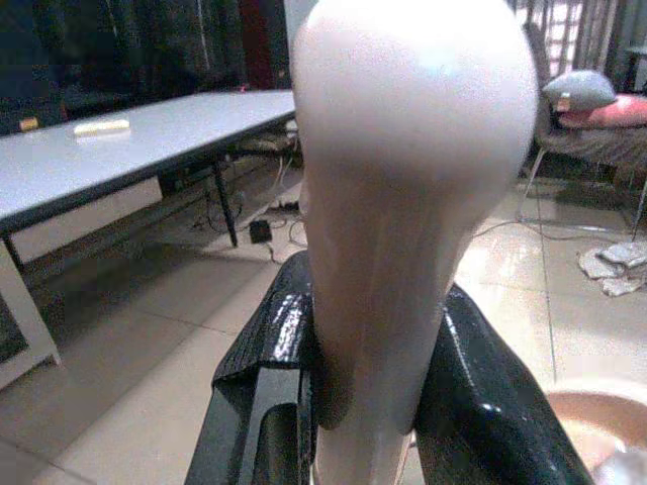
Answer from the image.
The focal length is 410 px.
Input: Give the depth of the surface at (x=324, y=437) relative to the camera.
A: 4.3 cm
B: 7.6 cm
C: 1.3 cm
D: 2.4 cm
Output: B
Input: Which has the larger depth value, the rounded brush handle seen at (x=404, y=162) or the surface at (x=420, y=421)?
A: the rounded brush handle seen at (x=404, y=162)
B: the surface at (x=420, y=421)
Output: B
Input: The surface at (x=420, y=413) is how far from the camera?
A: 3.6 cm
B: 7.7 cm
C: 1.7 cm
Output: B
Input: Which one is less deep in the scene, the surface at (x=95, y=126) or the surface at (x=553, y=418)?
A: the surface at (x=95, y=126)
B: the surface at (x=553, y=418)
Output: B
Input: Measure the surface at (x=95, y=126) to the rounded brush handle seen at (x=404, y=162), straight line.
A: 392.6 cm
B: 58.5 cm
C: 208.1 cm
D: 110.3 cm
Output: D
